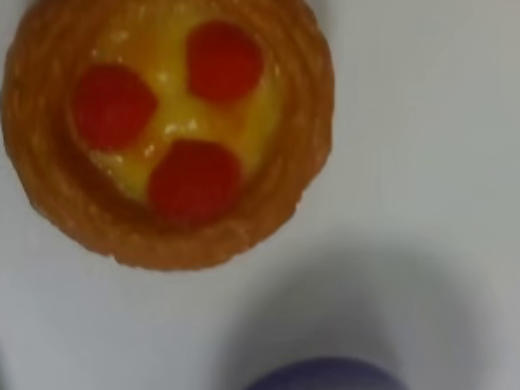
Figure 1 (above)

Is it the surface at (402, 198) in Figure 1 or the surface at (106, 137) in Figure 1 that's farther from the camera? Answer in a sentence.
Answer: As for the surface at (402, 198) in Figure 1 and the surface at (106, 137) in Figure 1, the farther away is the surface at (402, 198) in Figure 1.
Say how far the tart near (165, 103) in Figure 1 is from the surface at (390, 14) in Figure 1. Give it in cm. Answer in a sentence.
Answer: In the real scene, the tart near (165, 103) in Figure 1 and the surface at (390, 14) in Figure 1 are separated by 6.3 centimeters, point to point.
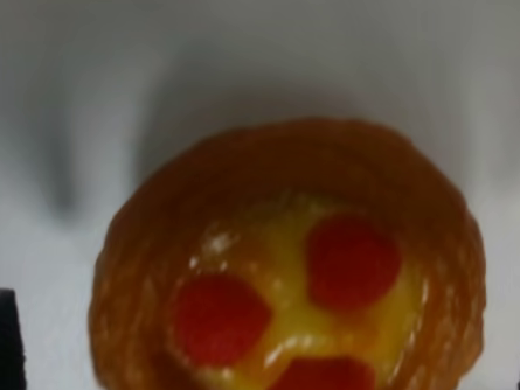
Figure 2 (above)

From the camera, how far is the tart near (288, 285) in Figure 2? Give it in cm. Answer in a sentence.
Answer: The distance from the camera to the tart near (288, 285) in Figure 2 is 11.7 centimeters.
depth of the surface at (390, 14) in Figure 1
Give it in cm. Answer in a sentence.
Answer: Seen from the camera, the surface at (390, 14) in Figure 1 lies at a depth of 24.6 centimeters.
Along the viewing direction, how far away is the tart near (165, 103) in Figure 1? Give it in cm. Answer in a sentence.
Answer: By my estimate, the tart near (165, 103) in Figure 1 is 21.7 centimeters from the camera.
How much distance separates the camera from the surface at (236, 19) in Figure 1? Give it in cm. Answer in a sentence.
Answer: The distance from the camera to the surface at (236, 19) in Figure 1 is 21.4 centimeters.
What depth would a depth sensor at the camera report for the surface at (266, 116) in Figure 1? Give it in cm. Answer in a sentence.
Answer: Seen from the camera, the surface at (266, 116) in Figure 1 lies at a depth of 22.3 centimeters.
